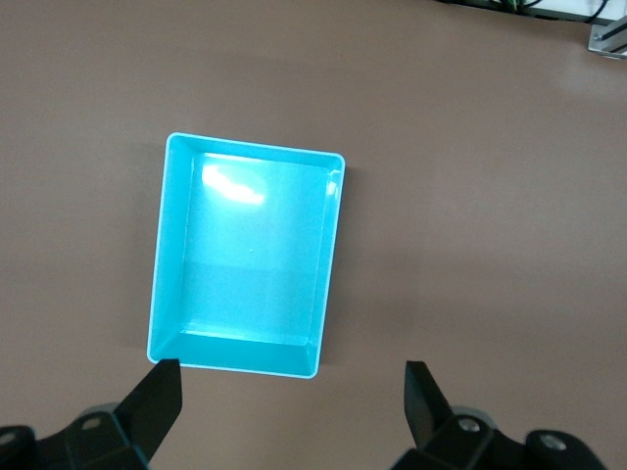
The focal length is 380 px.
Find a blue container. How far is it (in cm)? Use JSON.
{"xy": [249, 214], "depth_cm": 61.7}
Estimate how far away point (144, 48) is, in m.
0.59
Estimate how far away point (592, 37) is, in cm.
63.0
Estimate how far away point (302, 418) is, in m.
0.65
